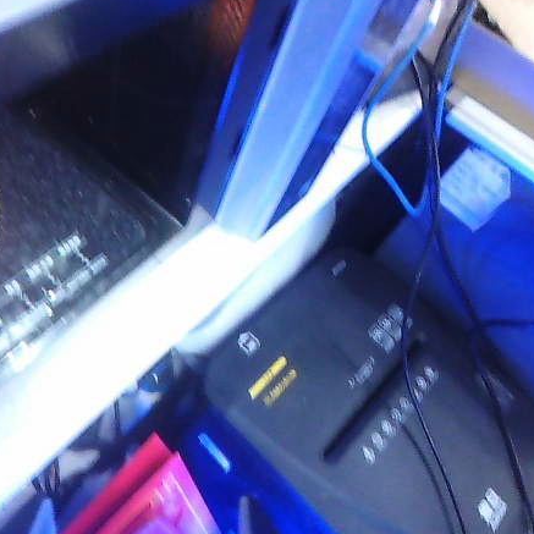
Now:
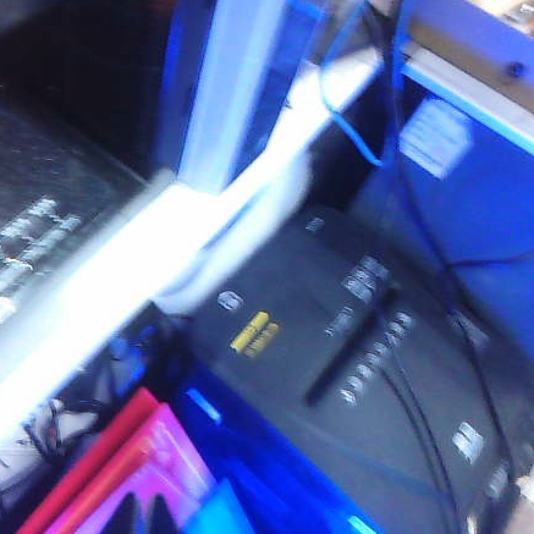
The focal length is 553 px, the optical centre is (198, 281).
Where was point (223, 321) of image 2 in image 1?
[240, 365]
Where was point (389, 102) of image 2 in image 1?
[431, 149]
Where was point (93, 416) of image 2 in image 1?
[95, 453]
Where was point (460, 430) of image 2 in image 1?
[485, 497]
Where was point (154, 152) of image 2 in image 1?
[195, 193]
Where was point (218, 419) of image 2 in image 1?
[227, 467]
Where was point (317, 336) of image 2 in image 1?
[337, 386]
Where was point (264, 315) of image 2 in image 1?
[283, 361]
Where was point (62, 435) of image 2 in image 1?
[62, 473]
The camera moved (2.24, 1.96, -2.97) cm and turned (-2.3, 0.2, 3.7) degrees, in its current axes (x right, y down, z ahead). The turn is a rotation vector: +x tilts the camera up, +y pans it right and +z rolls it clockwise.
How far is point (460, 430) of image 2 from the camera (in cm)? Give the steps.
Match in image 1: (485, 497)
Lens distortion: small
With the camera's turn undone = (485, 497) rotated by (2.3, -0.2, -3.7) degrees = (491, 453)
Parallax in x = 491 − 460 = 31 px
Pixels from centre = 491 − 198 = 293 px
Depth = (focal length × move right − pixels from centre × move ahead) / parallax = (553 × 2.24 − 293 × (-2.97)) / 31 = (1238.72 − (-870.21)) / 31 = 2108.93 / 31 = 68.0 cm
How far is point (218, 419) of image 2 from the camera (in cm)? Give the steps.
Match in image 1: (227, 467)
Lens distortion: small
With the camera's turn undone = (227, 467) rotated by (2.3, -0.2, -3.7) degrees = (236, 440)
Parallax in y = 440 − 419 = 21 px
Pixels from centre = 440 − 281 = 159 px
Depth = (focal length × move down − pixels from centre × move ahead) / parallax = (553 × 1.96 − 159 × (-2.97)) / 21 = (1083.88 − (-472.23)) / 21 = 1556.11 / 21 = 74.1 cm
